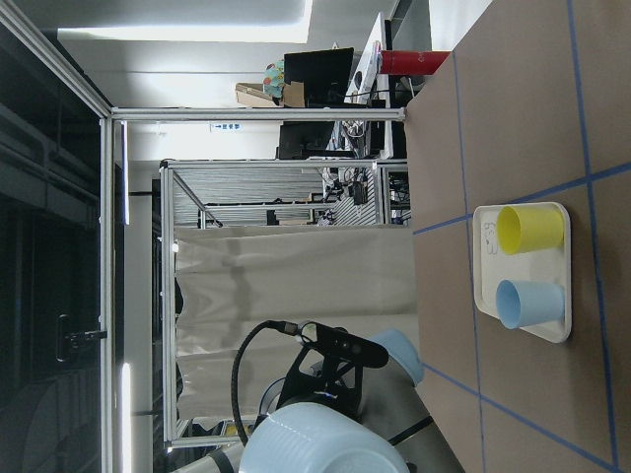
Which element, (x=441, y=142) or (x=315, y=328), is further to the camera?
(x=441, y=142)

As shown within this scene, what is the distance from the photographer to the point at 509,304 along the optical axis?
0.724m

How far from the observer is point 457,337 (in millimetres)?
1110

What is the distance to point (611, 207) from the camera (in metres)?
0.597

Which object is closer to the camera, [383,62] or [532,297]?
[532,297]

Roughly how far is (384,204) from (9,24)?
1505mm

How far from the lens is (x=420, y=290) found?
4.514 ft

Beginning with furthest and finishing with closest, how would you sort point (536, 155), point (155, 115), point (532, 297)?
point (155, 115)
point (536, 155)
point (532, 297)

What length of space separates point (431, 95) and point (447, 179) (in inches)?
10.07

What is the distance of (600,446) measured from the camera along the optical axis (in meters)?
0.630

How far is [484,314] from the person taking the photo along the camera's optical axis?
96.6cm

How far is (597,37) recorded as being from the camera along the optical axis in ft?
2.002

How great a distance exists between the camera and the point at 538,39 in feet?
2.439

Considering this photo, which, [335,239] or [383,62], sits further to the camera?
[335,239]

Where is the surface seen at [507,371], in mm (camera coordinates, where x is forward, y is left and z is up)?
(880, -368, -263)

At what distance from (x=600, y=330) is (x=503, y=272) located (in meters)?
0.263

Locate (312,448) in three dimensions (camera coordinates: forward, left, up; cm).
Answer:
(26.5, 0.3, -12.4)

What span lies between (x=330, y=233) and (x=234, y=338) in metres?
0.596

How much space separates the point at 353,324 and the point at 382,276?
240 mm

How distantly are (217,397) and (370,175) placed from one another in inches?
46.63

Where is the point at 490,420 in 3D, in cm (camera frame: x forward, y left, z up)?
(95.5, -36.4, -38.9)

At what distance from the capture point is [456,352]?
44.10 inches

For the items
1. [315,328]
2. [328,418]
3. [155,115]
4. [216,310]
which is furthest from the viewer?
[216,310]
